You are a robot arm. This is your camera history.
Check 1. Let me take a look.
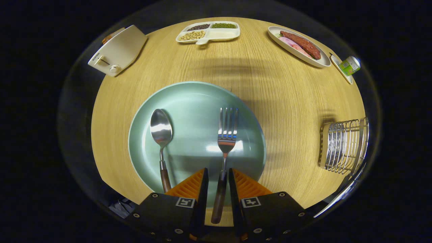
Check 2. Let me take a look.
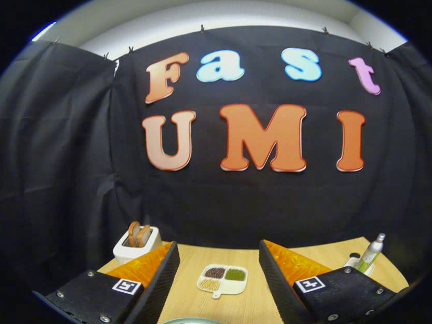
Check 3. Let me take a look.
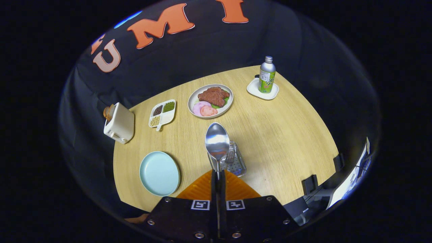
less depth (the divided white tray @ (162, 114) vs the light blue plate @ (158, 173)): light blue plate
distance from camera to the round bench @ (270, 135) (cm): 34.9
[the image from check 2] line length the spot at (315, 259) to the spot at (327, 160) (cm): 47.9
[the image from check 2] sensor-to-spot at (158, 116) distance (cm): 79.5
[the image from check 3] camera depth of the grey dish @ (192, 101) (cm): 51.1
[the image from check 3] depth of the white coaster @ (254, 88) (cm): 48.3
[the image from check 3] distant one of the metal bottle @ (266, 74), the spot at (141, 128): spot at (141, 128)
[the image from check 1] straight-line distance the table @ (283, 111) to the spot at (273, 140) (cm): 5.7
